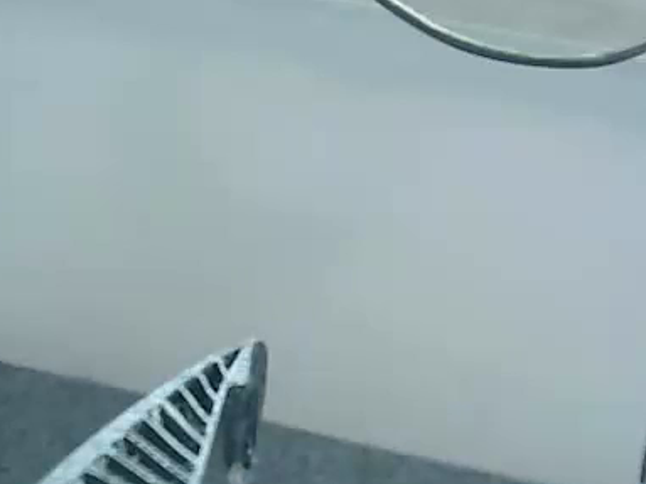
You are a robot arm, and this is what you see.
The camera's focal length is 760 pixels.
**Question:** The spot at pixel 328,439 and the wall near 312,145: which of them is farther from the lens?
**Answer:** spot at pixel 328,439

**Question:** Out of the spot at pixel 633,400 and the spot at pixel 304,129, which one is the farther away?
**Answer:** spot at pixel 633,400

**Question:** Would the spot at pixel 609,338 be farther from the viewpoint than the spot at pixel 511,427?
**Answer:** No

**Question:** If you stretched a string from the spot at pixel 633,400 straight to the wall near 312,145, how long would it be? (in cm) Number only.
**Answer:** 18.1

**Question:** From this vantage point, how far off is the spot at pixel 2,193? (in cm) Number only.
**Answer:** 33.7

